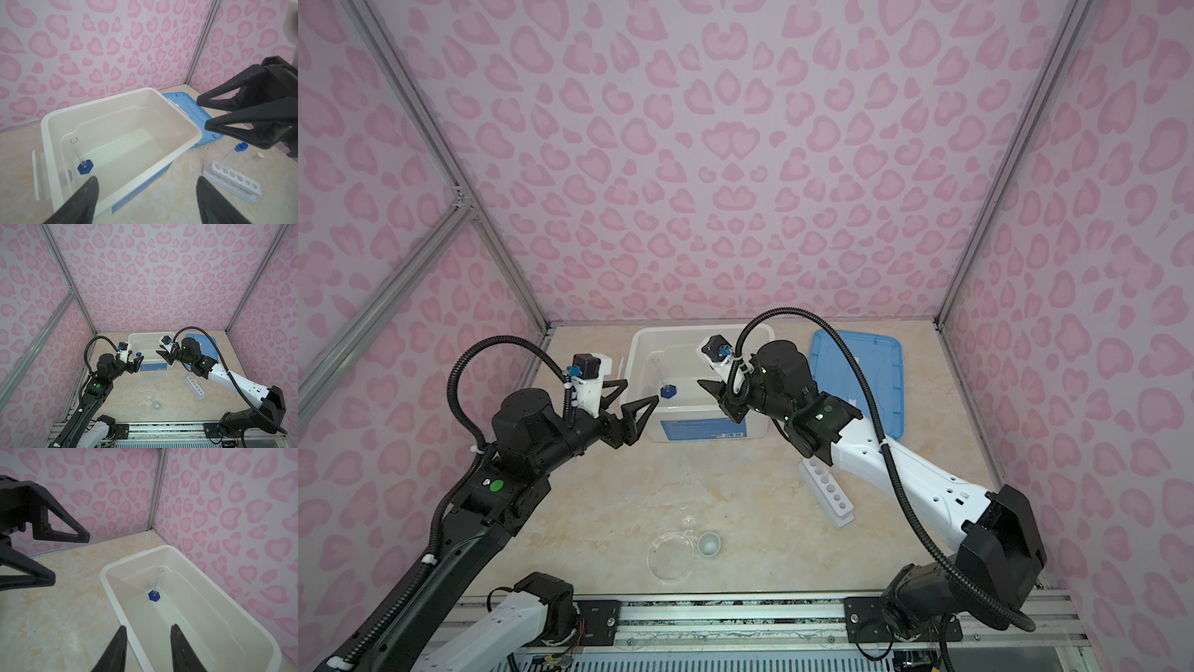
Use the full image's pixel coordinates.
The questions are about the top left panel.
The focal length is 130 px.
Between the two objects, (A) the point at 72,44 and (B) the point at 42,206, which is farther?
(A) the point at 72,44

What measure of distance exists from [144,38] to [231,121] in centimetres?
54.7

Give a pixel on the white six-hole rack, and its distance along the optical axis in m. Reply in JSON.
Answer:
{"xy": [233, 176], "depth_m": 0.393}

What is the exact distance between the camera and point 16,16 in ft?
1.046

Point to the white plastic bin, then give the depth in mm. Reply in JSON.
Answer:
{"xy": [96, 103], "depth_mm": 336}

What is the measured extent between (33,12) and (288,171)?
3.278ft

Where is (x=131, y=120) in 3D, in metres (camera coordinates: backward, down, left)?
(-0.456, 0.031, 0.068)

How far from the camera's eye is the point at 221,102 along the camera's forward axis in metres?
0.184

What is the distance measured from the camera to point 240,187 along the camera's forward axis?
0.401 meters

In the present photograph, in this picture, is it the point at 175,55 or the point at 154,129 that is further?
the point at 175,55

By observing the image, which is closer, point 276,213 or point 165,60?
point 276,213

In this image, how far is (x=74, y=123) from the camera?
1.068 feet

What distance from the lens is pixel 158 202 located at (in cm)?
34.7

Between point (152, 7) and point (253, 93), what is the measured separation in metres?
0.529

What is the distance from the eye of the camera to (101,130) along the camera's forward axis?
39.5 cm

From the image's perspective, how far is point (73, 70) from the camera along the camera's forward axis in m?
0.468

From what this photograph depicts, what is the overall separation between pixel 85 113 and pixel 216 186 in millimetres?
452

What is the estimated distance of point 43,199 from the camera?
18.8 cm

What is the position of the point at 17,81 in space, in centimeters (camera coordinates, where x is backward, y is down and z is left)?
(-38.8, -9.2, 42.5)
